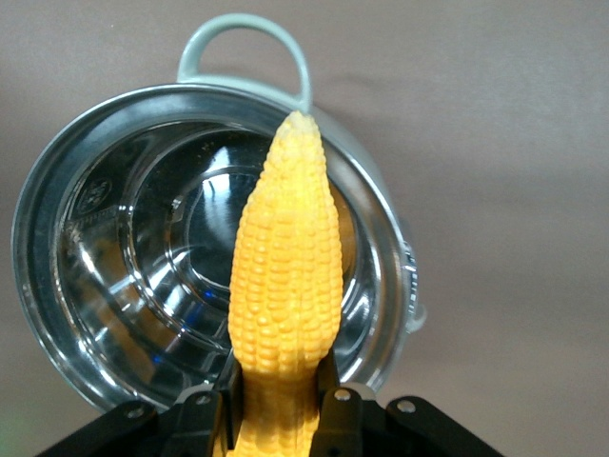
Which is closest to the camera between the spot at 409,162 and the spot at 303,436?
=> The spot at 303,436
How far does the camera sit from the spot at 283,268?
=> ~0.134 m
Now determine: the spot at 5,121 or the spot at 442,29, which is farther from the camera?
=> The spot at 5,121
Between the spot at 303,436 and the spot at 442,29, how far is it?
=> ~0.289 m
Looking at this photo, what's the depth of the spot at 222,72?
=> ~0.306 m
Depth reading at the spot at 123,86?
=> ~0.319 m
